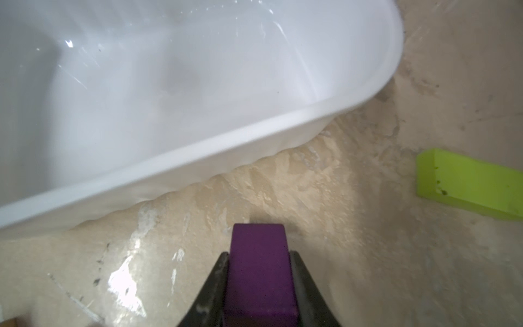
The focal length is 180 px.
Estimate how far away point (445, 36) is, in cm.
17.6
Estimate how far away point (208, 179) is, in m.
0.126
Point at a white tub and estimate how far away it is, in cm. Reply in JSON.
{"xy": [151, 93], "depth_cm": 14.2}
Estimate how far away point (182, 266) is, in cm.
11.0
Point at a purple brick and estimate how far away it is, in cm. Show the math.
Position in the image: (251, 269)
Edge pixels: (227, 275), (291, 275)
Size in pixels = 291 - 227 = 64 px
True size ≈ 2.8 cm
Distance = focal length · true size / size in pixels = 180 · 2.8 / 64 = 7.9 cm
